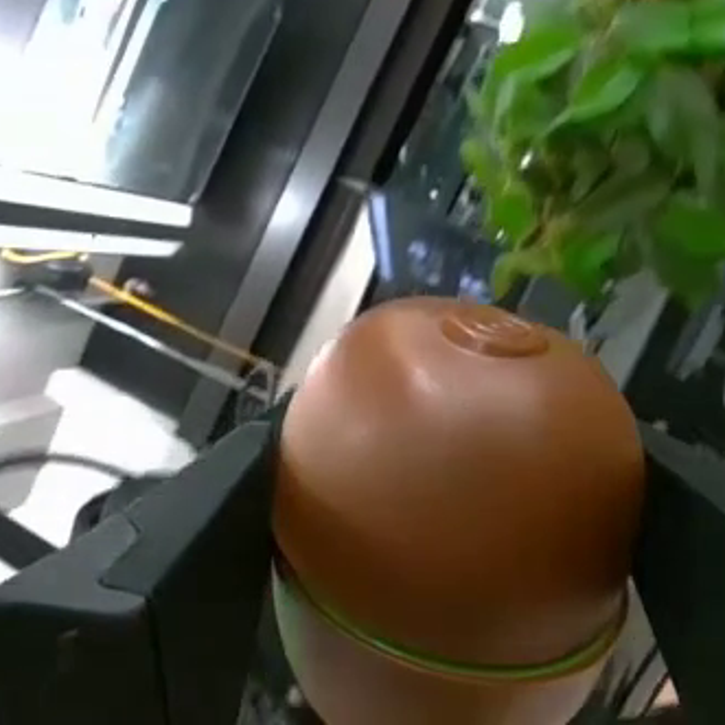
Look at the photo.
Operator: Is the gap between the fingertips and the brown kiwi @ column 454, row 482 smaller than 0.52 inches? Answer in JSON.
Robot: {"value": false}
